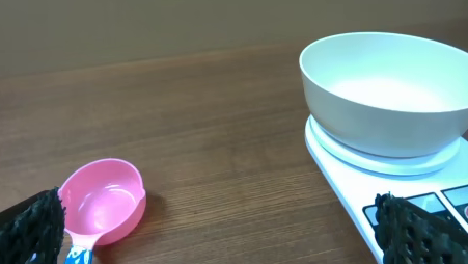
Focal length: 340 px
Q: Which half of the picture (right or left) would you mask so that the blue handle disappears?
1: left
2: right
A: 1
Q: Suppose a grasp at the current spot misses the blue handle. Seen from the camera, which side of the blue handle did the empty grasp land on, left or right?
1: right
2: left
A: 1
